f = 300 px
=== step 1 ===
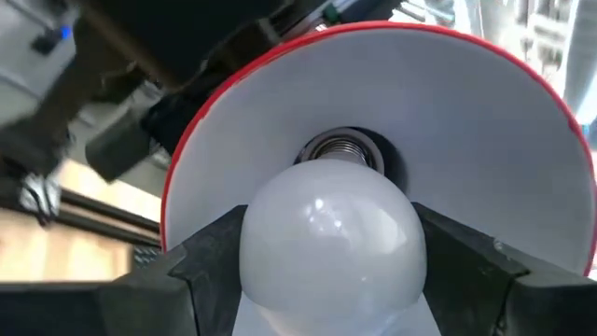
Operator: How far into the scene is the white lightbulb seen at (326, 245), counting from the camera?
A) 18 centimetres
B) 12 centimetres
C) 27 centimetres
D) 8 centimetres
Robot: D
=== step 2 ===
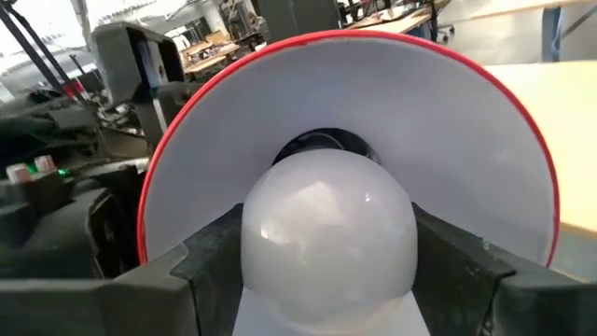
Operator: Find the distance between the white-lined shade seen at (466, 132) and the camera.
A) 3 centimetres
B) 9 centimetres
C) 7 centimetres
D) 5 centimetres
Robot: B
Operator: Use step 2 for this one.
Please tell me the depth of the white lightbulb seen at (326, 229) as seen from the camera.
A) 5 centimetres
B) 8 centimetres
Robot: B
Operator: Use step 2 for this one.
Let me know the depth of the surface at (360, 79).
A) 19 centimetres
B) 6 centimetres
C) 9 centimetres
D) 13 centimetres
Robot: C
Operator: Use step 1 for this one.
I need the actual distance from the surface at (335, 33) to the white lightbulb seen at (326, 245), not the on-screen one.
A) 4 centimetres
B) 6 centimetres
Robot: B
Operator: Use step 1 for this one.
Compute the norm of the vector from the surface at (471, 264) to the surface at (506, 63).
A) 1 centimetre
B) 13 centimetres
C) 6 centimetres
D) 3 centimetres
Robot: C
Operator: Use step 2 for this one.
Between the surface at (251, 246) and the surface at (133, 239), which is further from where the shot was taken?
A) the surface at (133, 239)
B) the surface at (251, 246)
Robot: A
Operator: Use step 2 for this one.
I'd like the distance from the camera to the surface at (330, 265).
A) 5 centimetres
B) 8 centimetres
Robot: B
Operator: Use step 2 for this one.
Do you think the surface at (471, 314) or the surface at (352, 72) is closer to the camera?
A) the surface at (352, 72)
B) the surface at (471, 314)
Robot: B
